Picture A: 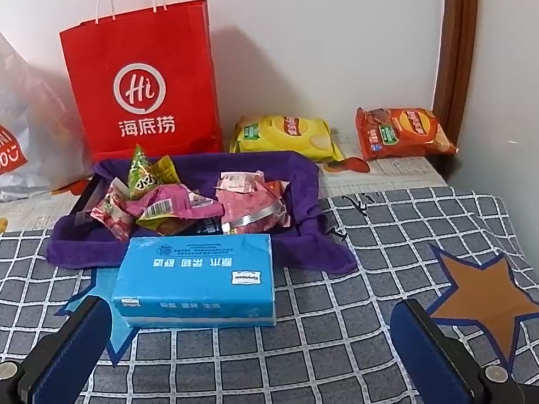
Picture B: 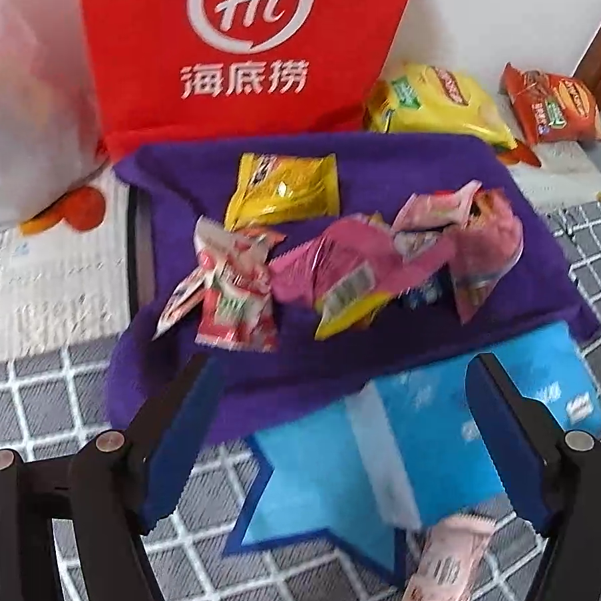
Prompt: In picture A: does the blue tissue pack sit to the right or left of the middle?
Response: Left.

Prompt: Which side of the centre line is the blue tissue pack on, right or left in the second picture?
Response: Right.

